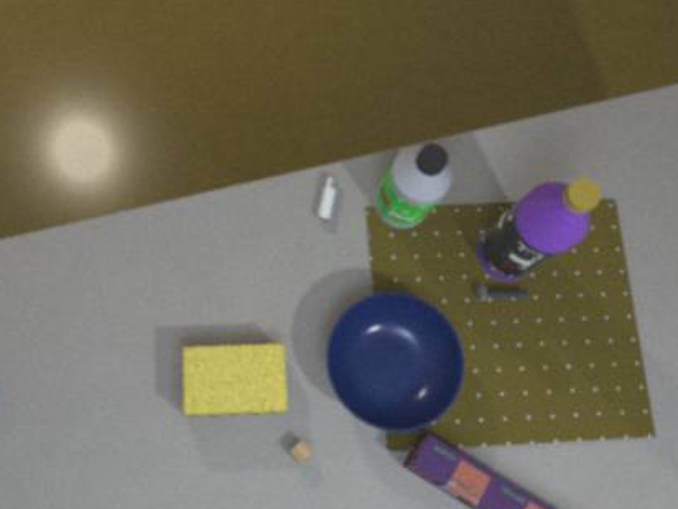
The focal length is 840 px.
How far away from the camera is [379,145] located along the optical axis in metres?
1.700

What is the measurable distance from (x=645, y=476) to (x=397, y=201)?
0.404 metres

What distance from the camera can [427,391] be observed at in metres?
0.920

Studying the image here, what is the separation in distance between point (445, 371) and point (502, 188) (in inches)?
9.30

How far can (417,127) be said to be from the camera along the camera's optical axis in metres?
1.722

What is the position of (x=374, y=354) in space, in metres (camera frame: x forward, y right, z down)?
(0.929, 0.038, 0.110)

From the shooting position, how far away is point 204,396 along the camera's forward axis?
85.9 cm

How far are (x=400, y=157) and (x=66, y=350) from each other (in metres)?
0.412

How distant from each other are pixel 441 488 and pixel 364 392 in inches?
4.94

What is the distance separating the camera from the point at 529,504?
34.38 inches

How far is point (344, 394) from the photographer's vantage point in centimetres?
89.3

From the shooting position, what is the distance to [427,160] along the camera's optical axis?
84.4cm

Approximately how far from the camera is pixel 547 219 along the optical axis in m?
0.820

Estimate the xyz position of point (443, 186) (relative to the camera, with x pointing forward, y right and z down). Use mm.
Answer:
(878, 107, -70)
